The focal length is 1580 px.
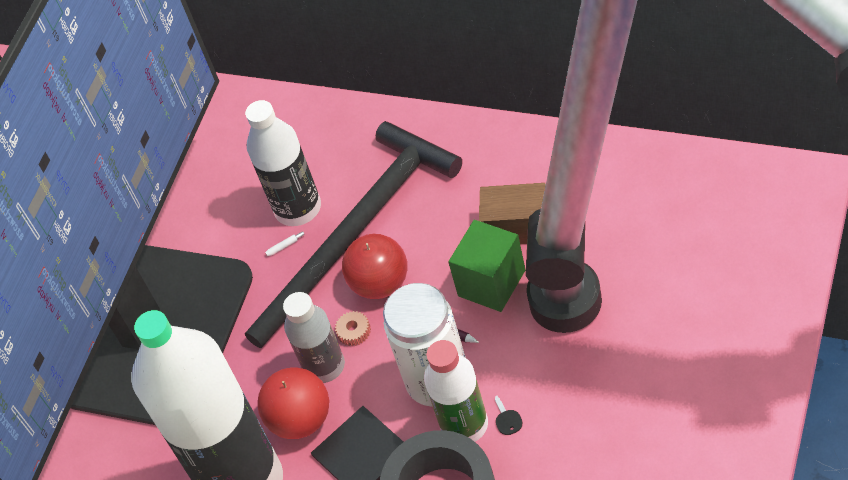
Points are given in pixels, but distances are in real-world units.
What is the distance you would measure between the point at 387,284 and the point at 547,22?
475 millimetres

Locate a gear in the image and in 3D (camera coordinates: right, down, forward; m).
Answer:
(353, 334), at (-0.077, 0.103, 1.731)

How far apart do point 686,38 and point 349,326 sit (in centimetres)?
57.2

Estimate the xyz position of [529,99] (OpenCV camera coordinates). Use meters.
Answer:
(0.144, -0.191, 2.154)

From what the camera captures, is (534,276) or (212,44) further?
(212,44)

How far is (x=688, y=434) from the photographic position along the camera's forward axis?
1606 mm

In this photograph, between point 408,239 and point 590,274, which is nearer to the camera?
point 590,274

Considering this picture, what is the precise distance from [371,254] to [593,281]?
242 millimetres

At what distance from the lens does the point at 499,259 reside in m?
1.684

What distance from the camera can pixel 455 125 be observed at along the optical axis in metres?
1.892

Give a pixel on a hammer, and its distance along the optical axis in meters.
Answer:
(358, 219), 1.807 meters

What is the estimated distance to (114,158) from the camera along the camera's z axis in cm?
163.1

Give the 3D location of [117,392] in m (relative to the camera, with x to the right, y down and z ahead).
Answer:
(-0.338, 0.168, 1.744)

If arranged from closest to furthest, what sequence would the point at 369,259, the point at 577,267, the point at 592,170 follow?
the point at 592,170 → the point at 577,267 → the point at 369,259

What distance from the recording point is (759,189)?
176.3 cm

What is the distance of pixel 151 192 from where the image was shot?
1.718 meters

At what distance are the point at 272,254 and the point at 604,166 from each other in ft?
1.296

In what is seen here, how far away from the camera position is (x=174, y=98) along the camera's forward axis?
1.739 m

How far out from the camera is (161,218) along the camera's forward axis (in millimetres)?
1888
